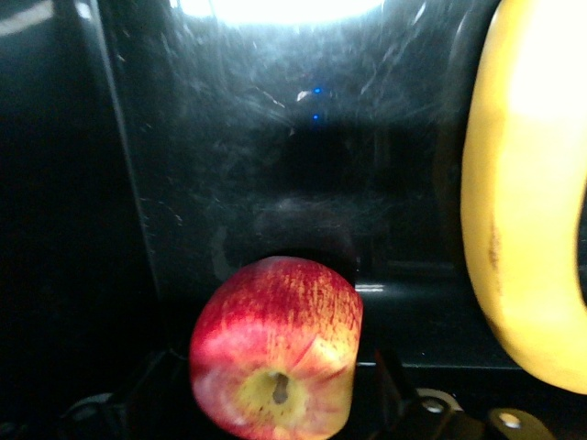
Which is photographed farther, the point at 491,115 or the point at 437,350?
the point at 437,350

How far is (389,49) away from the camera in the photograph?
138mm

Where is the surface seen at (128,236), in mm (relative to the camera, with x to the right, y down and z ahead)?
(-80, 6, 169)

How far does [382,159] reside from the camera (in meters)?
0.155

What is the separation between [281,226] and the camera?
0.171 m

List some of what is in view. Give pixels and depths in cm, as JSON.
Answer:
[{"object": "banana", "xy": [523, 211], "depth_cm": 12.3}, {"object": "box floor", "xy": [275, 165], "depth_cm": 16.0}]

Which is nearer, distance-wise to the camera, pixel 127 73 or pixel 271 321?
pixel 271 321

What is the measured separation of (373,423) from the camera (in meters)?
0.170

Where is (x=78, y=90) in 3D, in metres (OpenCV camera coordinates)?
(-0.085, -0.052, 0.137)

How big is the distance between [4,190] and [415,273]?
0.167 m

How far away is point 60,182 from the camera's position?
130mm

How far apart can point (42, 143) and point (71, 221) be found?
0.030m

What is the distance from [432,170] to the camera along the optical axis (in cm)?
15.5

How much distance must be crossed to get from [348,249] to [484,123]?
0.080 meters

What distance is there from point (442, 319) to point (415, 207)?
0.213ft

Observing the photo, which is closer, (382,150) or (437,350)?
(382,150)

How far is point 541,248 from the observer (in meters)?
0.128

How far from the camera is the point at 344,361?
0.409 ft
